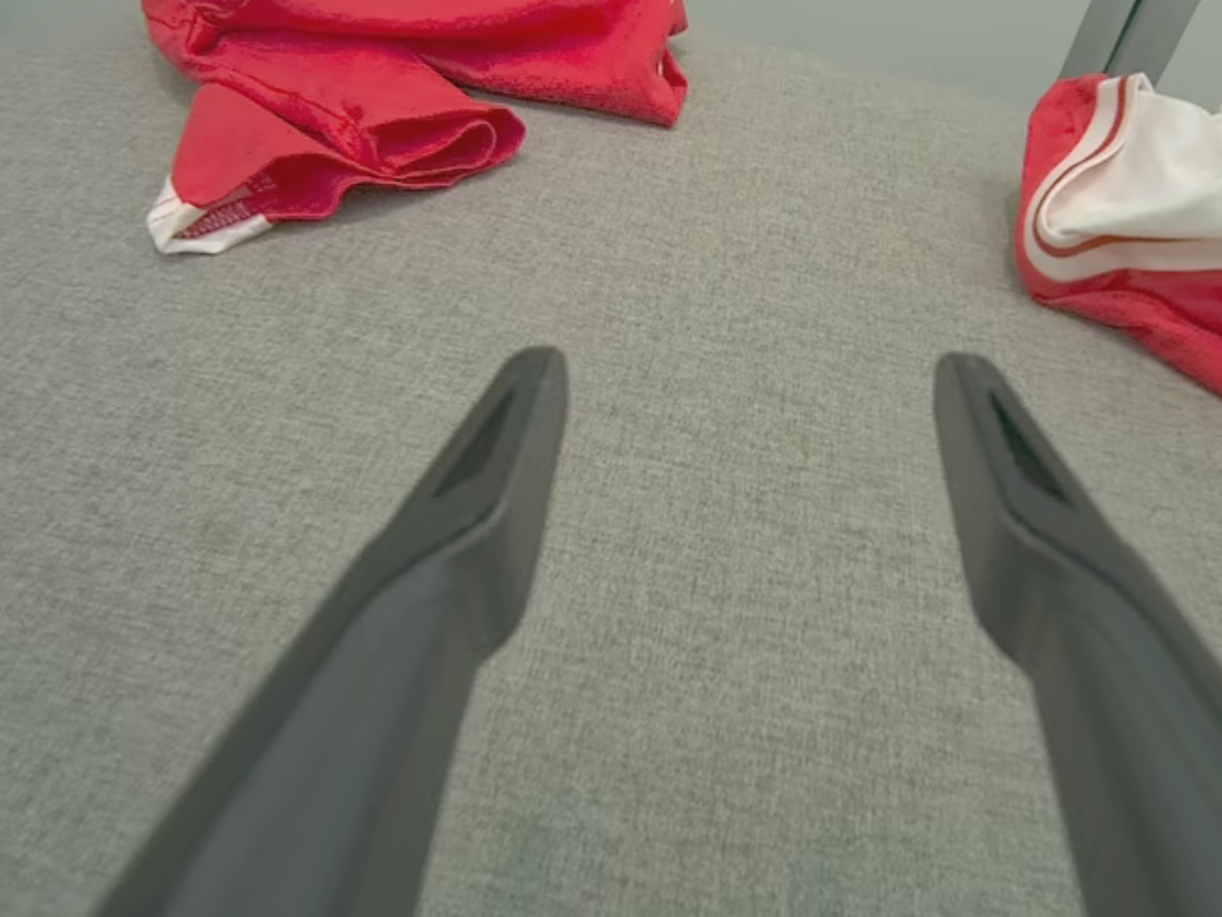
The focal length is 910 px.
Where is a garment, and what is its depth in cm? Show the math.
Location: (325, 27)
Edge pixels: (195, 95), (681, 13)
Apparent size = sqrt((681 - 195)^2 + (95 - 13)^2) = 493 px
Actual size ≈ 16.4 cm
Distance = focal length * actual size / apparent size = 910 * 16.4 / 493 = 30.3 cm
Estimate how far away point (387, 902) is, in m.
0.063
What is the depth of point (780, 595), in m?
0.192
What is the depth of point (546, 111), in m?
0.329
